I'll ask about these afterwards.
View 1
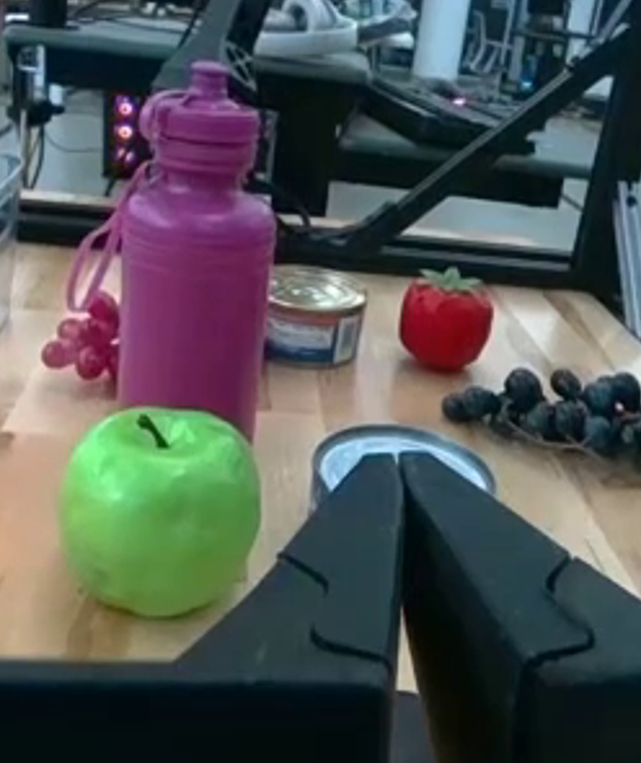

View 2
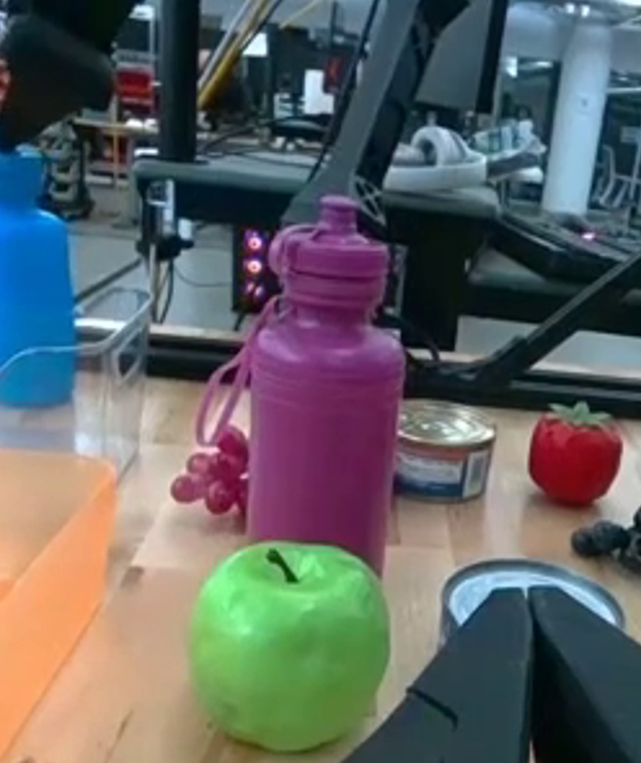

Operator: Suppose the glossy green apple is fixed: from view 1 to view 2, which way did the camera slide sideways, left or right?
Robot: left
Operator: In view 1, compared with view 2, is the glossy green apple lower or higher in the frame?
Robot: higher
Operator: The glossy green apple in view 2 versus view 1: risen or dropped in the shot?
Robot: dropped
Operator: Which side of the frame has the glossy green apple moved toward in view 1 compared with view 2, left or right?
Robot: left
